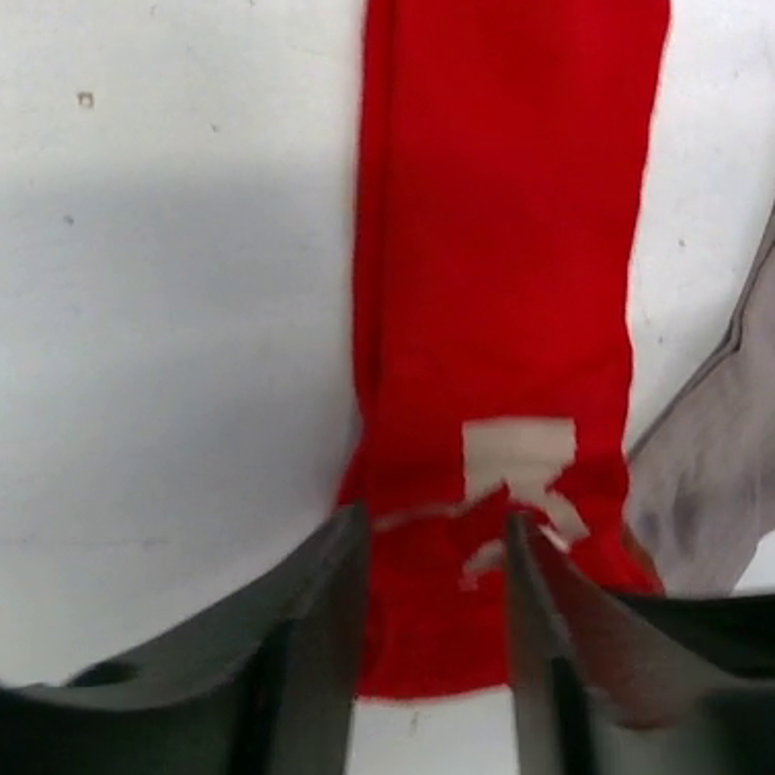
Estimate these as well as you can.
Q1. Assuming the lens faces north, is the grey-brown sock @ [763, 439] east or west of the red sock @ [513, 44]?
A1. east

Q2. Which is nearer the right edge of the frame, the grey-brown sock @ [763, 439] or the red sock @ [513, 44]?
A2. the grey-brown sock

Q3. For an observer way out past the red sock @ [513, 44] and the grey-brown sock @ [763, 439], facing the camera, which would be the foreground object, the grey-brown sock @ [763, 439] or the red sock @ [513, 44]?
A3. the grey-brown sock

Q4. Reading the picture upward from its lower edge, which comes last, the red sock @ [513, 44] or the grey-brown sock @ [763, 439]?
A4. the red sock

